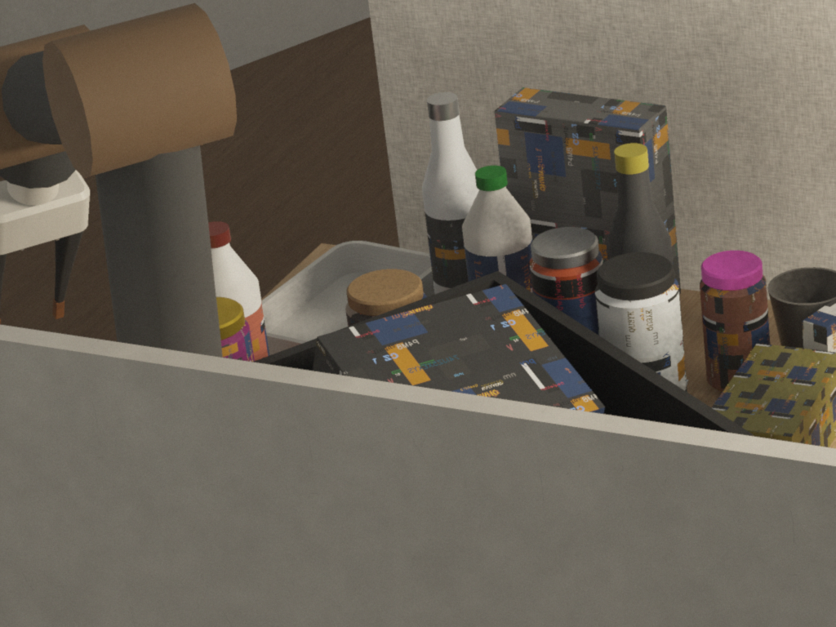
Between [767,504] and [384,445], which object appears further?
[384,445]

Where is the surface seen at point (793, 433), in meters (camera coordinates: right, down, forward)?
(0.323, 0.103, 2.565)

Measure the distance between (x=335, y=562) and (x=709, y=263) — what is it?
77.0cm

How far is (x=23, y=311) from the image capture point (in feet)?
16.257

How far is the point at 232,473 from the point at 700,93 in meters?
1.127

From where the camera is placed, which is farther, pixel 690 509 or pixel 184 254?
pixel 184 254

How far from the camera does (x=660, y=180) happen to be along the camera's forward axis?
9.440 ft

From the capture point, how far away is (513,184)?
2.927 metres

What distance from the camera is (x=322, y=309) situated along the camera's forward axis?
9.849 ft

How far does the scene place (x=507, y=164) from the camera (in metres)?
2.919

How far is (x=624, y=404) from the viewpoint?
2.612 metres

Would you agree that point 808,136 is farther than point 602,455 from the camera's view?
Yes

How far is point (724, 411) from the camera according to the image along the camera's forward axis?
2610 millimetres

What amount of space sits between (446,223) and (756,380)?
0.398 m

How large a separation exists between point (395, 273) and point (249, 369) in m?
0.804

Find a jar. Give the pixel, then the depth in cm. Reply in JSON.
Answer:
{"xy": [731, 312], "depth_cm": 271.9}

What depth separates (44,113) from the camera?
2307mm

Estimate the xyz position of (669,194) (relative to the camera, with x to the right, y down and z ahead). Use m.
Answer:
(0.244, -0.115, 2.898)
